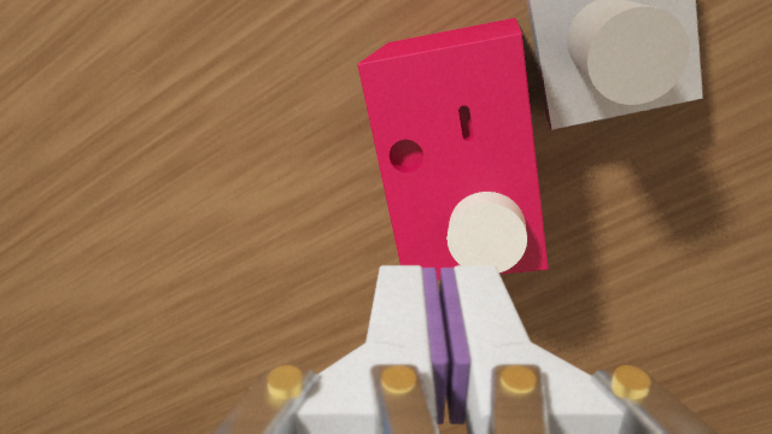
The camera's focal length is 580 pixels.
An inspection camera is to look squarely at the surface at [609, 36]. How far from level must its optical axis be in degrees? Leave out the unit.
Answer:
90
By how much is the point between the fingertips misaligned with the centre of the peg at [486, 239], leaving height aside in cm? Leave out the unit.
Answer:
4.7
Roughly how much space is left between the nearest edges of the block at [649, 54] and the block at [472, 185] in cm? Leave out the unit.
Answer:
0.6
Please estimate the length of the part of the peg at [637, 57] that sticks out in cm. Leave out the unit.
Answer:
6.3
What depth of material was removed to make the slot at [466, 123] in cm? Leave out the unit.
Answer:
0.7
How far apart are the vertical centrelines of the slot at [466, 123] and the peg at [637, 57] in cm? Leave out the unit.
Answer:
6.4
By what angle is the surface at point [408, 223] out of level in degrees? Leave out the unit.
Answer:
0
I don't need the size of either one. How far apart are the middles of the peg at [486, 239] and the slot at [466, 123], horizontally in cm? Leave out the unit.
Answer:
4.6
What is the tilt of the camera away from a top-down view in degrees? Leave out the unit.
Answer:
25
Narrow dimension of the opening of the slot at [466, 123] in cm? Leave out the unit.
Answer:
0.4
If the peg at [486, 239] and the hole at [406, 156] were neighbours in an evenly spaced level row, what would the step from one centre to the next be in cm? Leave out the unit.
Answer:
4.6
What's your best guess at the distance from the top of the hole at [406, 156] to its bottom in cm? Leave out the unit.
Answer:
0.8
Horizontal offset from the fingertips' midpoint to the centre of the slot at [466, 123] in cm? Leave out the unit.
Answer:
0.1
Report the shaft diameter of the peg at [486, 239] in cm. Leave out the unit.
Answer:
3.2
